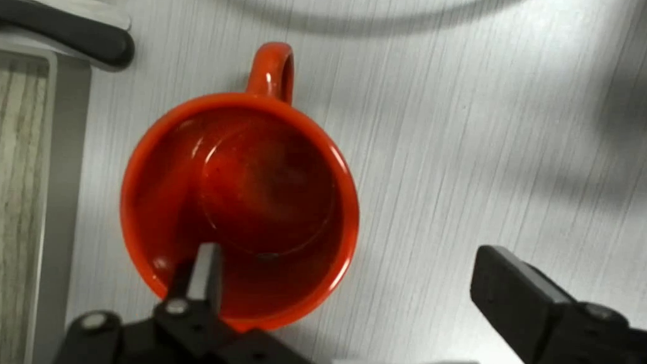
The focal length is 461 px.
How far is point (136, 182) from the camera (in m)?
0.176
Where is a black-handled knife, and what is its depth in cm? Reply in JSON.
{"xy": [51, 29], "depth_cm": 25.1}
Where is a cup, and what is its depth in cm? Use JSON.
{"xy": [245, 189], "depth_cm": 23.3}
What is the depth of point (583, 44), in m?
0.210
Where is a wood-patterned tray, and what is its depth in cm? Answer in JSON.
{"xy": [66, 171], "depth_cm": 26.1}
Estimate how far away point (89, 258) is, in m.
0.280
